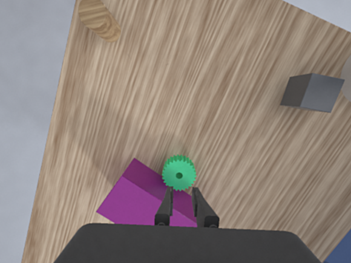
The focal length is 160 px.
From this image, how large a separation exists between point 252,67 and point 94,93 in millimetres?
236

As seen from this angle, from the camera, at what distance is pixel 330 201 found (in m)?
0.281

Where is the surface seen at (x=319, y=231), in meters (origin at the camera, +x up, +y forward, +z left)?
(-0.182, 0.295, -0.261)

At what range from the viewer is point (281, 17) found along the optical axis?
22.3 cm

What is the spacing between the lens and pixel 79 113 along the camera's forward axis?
251 millimetres

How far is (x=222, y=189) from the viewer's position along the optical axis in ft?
0.910

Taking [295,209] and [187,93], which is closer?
[187,93]

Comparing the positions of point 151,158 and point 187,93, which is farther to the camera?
point 151,158

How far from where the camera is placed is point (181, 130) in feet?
0.840

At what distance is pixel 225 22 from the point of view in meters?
0.224

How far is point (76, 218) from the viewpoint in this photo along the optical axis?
0.291 m

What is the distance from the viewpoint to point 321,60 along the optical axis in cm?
23.4

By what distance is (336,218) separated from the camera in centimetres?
28.9

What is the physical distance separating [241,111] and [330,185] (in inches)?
7.93

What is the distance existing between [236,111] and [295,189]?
6.71 inches

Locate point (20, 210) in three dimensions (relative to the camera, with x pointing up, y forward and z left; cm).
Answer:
(-68.4, 133.9, 134.7)

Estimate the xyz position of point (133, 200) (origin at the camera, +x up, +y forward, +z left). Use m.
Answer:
(-0.093, 0.211, 0.056)

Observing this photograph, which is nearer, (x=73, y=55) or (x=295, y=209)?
(x=73, y=55)

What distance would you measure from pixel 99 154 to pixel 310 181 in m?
0.356

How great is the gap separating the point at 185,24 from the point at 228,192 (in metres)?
0.268

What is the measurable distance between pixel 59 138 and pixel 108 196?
5.33 inches
